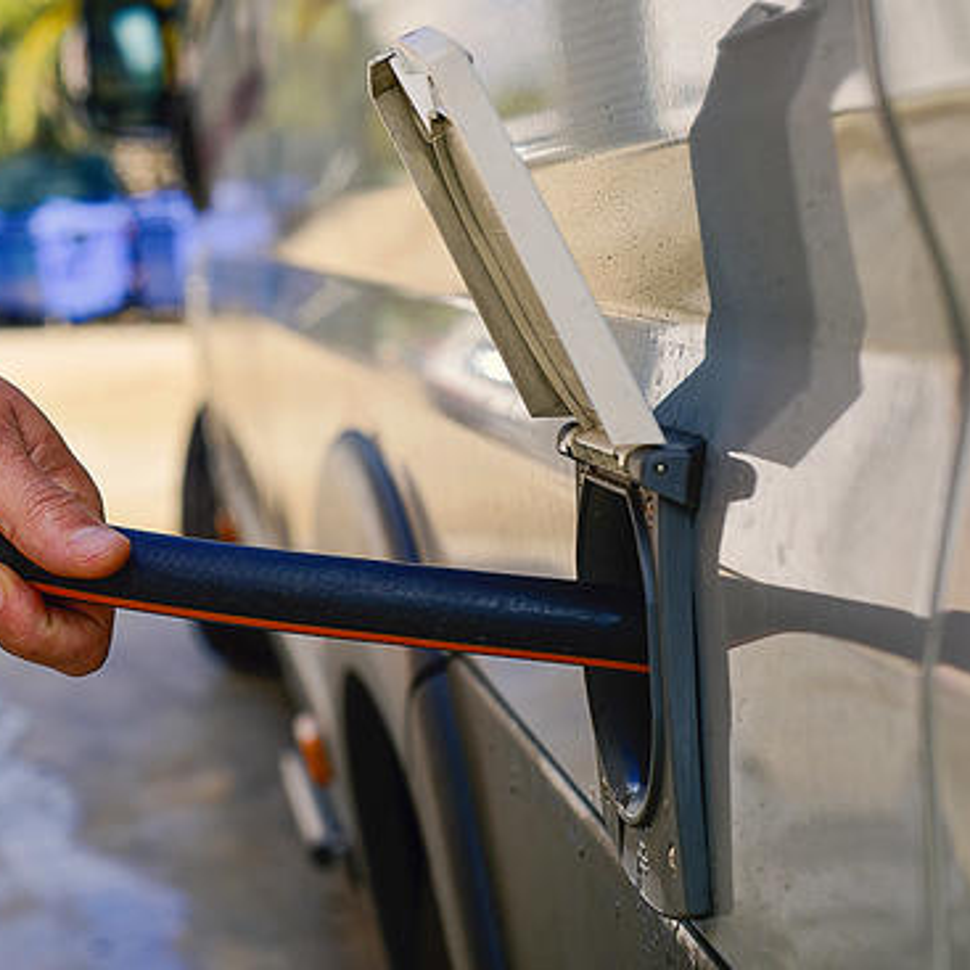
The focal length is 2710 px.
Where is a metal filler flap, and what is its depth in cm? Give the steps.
Position in the image: (503, 239)
Endpoints: (397, 43), (619, 445)
Size in pixels = √((619 − 397)² + (445 − 43)²) = 459 px
True size ≈ 15.3 cm
Distance = focal length × true size ÷ size in pixels = 2710 × 15.3 ÷ 459 = 90.3 cm
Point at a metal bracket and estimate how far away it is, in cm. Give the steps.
Position in the image: (672, 680)
Endpoints: (640, 447), (667, 913)
Size in pixels = √((667 − 640)² + (913 − 447)²) = 467 px
True size ≈ 15.7 cm
Distance = focal length × true size ÷ size in pixels = 2710 × 15.7 ÷ 467 = 91.1 cm
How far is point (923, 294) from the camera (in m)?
0.78
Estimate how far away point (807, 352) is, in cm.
83.5
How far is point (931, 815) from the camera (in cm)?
77.6
